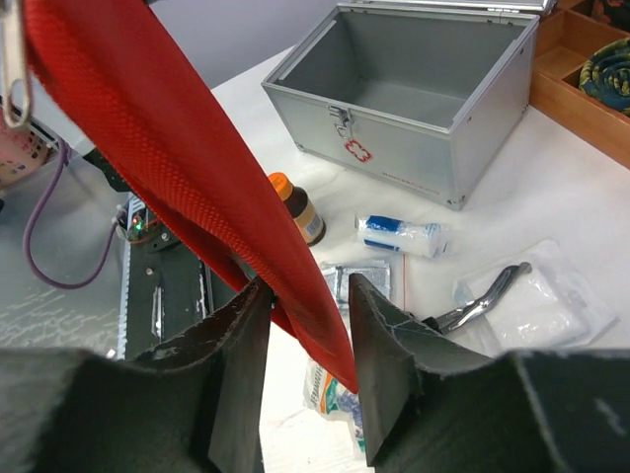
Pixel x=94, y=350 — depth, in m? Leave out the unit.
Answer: 0.493
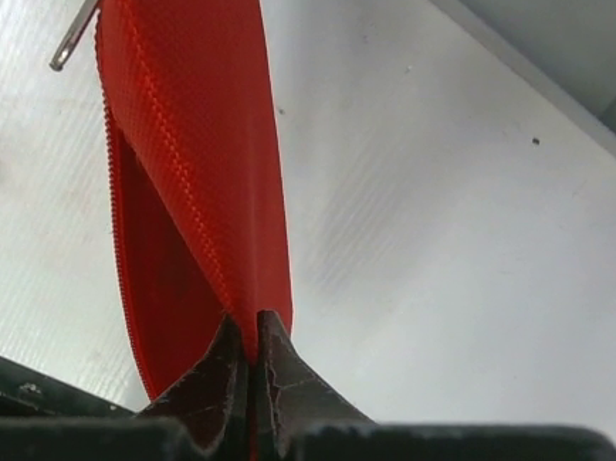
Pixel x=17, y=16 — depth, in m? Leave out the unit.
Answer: 0.242
